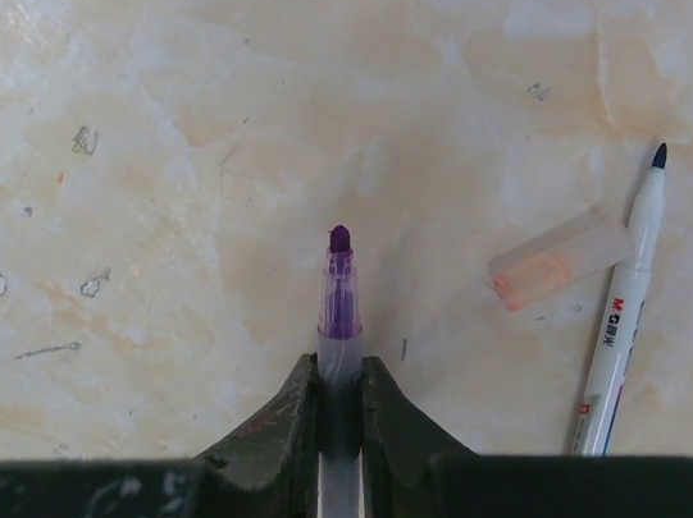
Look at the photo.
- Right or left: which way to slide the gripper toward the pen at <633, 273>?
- right
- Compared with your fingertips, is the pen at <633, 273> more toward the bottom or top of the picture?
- top
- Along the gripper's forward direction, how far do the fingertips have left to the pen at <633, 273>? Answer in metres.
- 0.018 m
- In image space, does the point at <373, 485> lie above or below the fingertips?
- below
